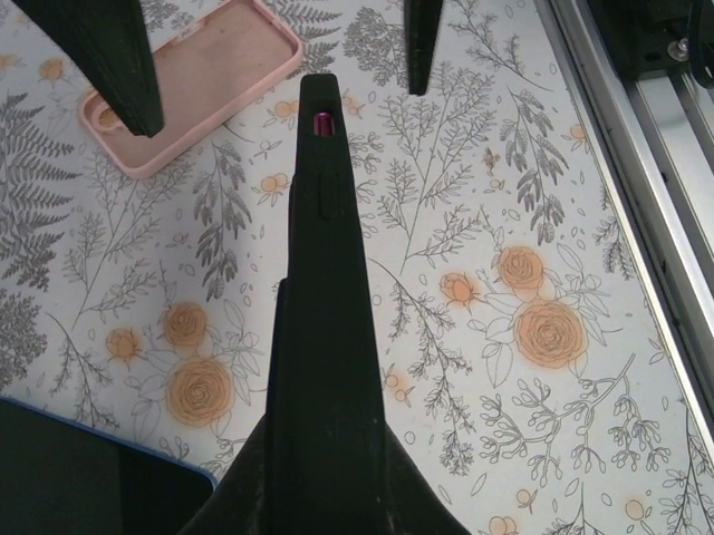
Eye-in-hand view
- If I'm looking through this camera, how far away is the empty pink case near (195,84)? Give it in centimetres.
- Close to 32.9 centimetres.
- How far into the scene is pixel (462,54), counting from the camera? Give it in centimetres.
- I'd estimate 34.3 centimetres.
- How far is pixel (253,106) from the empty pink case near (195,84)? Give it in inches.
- Looks like 1.8 inches.
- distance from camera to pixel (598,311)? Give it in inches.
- That's 11.4 inches.
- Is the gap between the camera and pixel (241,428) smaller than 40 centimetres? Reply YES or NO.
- YES
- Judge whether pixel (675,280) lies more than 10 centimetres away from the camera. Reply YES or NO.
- YES
